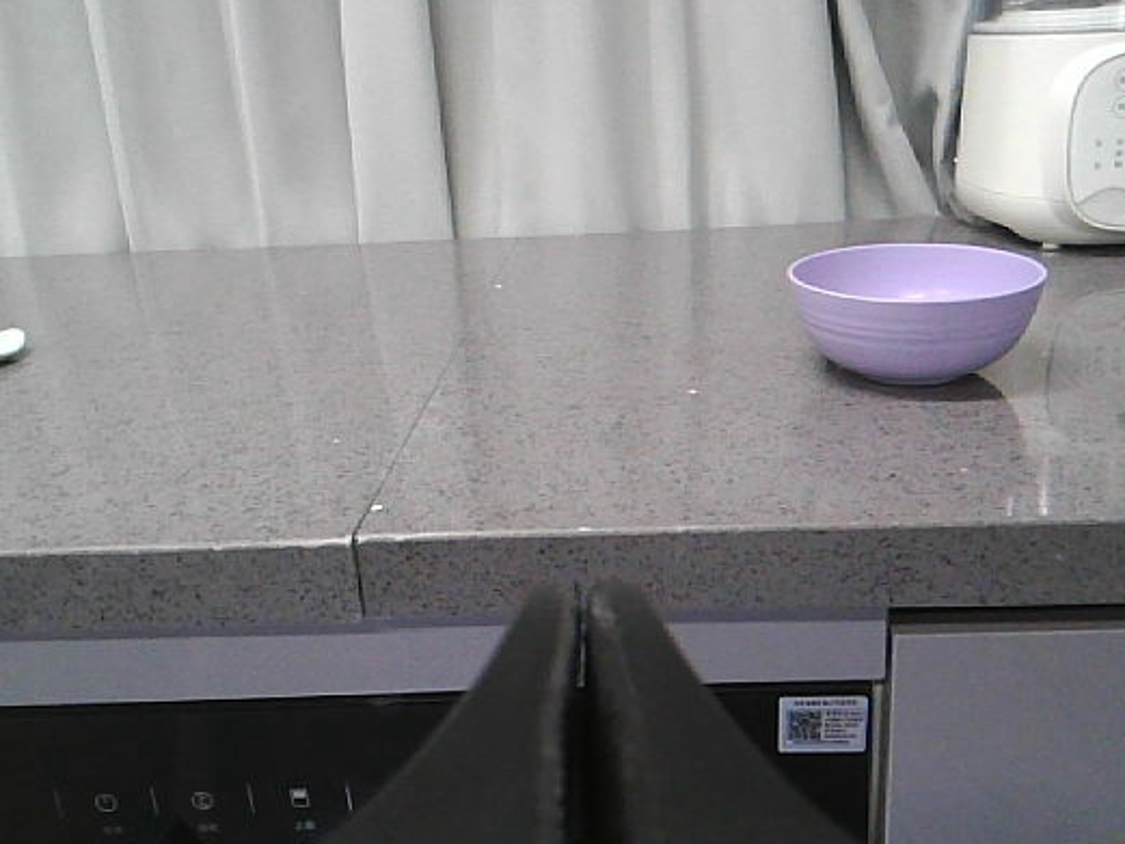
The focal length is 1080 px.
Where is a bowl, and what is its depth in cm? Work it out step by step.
Position in the image: (901, 311)
Edge pixels: (802, 314), (1033, 314)
Apparent size = 1033 - 802 = 231 px
Physical size ≈ 11.5 cm
Depth = focal length * physical size / apparent size = 1080 * 11.5 / 231 = 53.8 cm
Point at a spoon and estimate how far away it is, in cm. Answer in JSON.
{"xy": [5, 344], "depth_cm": 73.5}
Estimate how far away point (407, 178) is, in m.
1.046
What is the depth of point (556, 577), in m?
0.459
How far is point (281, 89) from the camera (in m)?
1.027
